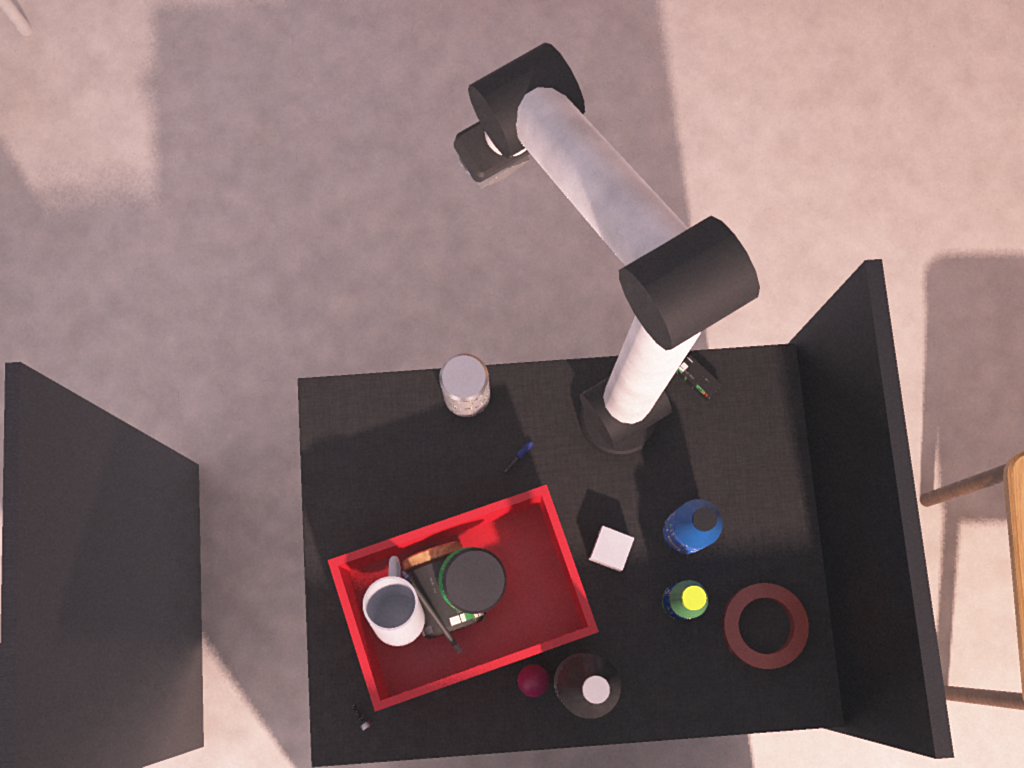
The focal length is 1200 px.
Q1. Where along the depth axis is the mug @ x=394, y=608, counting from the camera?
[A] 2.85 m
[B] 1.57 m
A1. B

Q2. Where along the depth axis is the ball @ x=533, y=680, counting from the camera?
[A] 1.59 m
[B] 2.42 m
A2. A

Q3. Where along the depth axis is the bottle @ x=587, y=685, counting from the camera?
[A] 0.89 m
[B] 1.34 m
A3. B

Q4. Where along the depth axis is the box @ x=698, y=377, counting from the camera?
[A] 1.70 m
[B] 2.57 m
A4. A

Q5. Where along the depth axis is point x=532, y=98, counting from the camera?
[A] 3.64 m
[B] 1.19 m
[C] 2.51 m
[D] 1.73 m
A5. B

